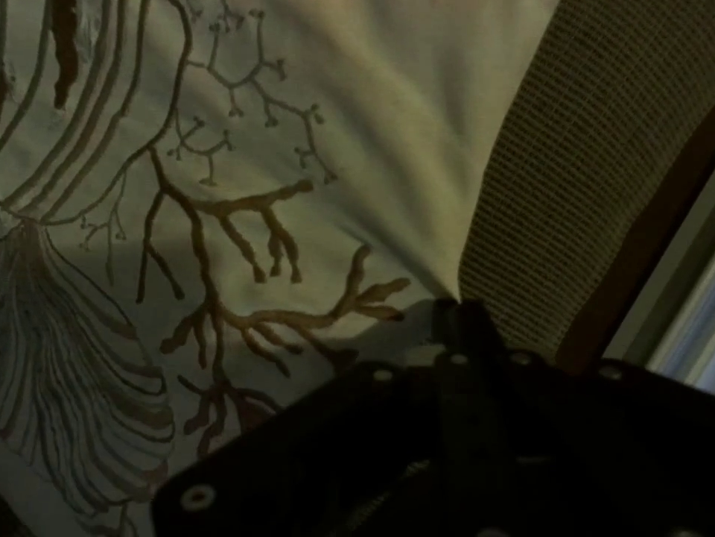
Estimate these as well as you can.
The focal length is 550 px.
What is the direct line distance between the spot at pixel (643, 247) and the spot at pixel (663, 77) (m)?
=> Best guess: 0.265 meters.
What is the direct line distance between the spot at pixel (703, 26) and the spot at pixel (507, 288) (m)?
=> Best guess: 0.206 meters.
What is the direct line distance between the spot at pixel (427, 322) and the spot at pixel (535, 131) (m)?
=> Best guess: 0.225 meters.
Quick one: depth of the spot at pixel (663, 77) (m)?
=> Maybe 0.350 meters.
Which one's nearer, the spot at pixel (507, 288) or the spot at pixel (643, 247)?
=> The spot at pixel (507, 288) is the nearer one.
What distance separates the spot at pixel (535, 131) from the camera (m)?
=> Around 0.345 meters.
